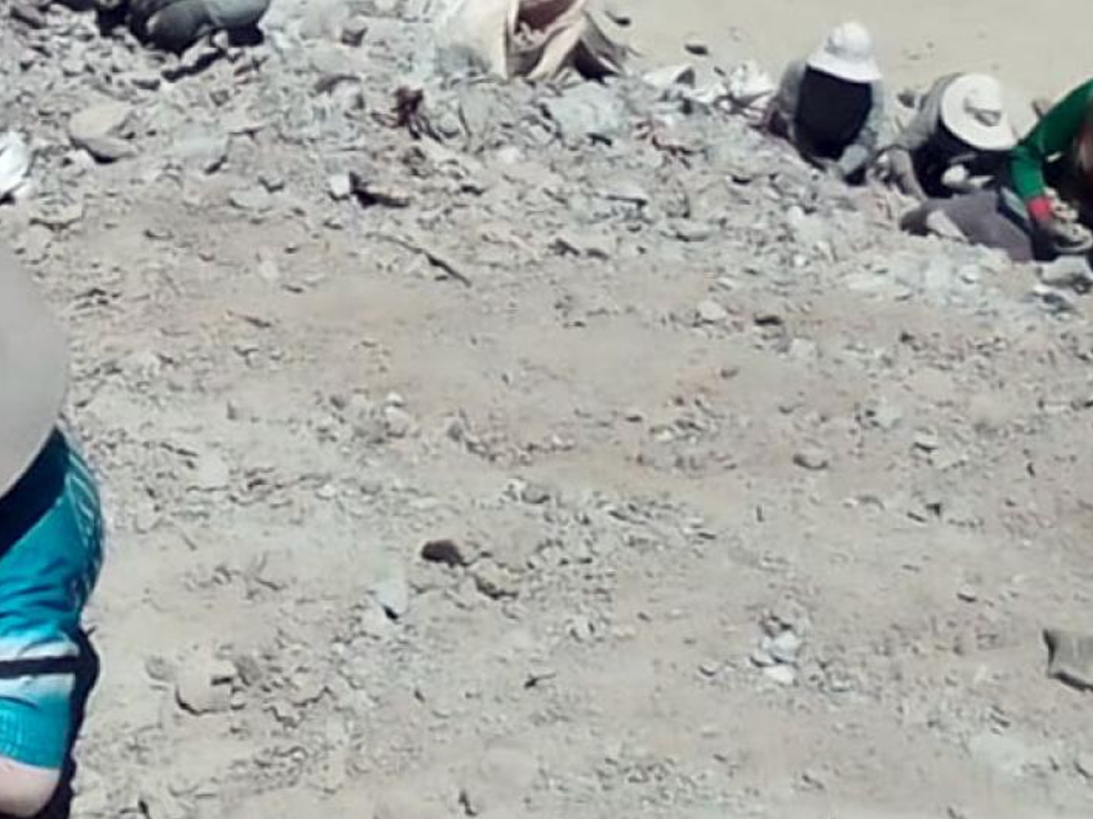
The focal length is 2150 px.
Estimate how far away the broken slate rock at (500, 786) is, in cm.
359.8
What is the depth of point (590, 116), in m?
6.078
